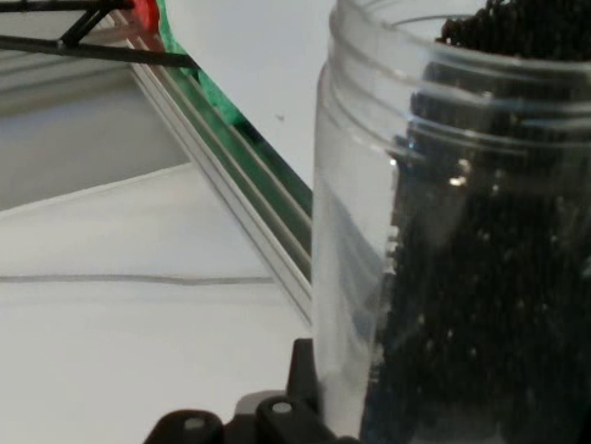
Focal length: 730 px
Estimate the camera's range to pixel 276,133. Use millimetres. Roughly is fine.
The distance between the camera and pixel 276,133 comes out to 661 millimeters.

Depth comparison between pixel 71,88 and the jar seen at 474,221: which is farther?
Between pixel 71,88 and the jar seen at 474,221, the greater distance from the camera belongs to pixel 71,88.

What's the camera depth reading for pixel 377,400 in millimetres? Roughly is fine.
Pixel 377,400 appears at a camera distance of 144 millimeters.

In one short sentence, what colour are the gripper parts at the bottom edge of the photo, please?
The gripper parts are black.

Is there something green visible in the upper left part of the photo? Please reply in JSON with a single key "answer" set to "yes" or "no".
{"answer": "yes"}

Estimate the camera's range to pixel 268,204. Use millimetres. Roughly is fine.
The estimated depth of pixel 268,204 from the camera is 810 millimeters.

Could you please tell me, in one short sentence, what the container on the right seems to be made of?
It seems to be made of clear plastic.

